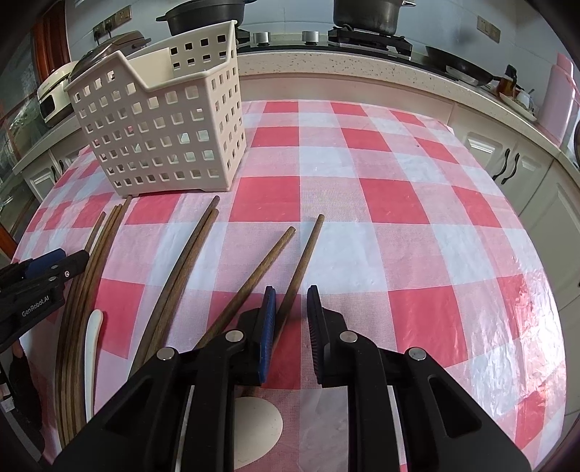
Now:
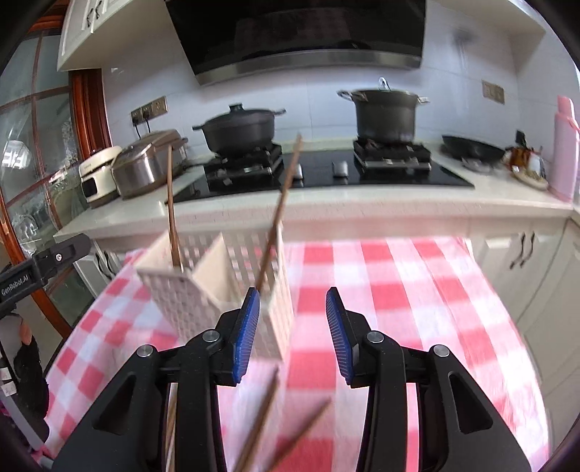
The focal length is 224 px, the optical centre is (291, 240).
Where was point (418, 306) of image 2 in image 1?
[399, 152]
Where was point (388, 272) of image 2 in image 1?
[361, 122]
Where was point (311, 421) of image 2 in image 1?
[265, 259]
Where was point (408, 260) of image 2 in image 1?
[384, 118]
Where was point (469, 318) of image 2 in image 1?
[462, 178]
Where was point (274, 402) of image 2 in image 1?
[211, 239]
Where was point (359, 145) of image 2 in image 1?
[334, 30]
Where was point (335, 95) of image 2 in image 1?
out of view
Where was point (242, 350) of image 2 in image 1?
on the gripper
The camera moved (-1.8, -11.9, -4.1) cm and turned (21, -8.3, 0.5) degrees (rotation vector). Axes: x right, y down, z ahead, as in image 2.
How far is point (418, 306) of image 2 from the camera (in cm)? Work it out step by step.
Match in image 1: (399, 152)
Lens distortion: too large to triangulate
Depth: about 28.1 cm
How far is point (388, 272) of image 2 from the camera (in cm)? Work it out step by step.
Match in image 1: (361, 122)
Lens distortion: too large to triangulate
Depth: about 35.3 cm
